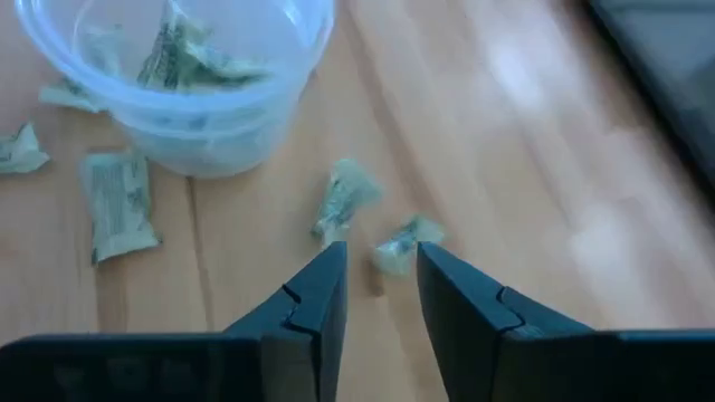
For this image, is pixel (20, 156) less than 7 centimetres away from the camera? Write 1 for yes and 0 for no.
0
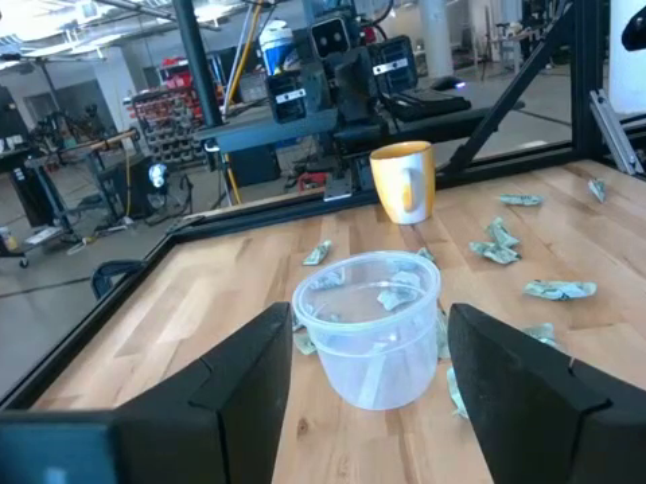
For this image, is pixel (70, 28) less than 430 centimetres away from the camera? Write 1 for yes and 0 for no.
1
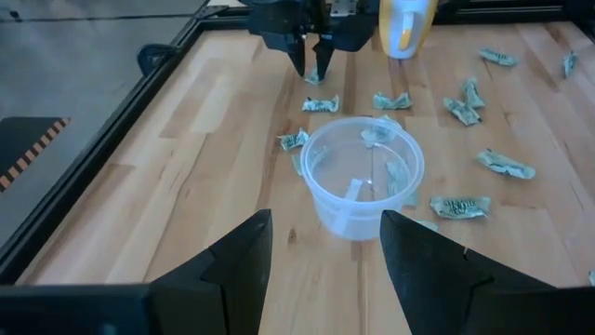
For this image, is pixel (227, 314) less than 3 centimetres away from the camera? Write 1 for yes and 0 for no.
0
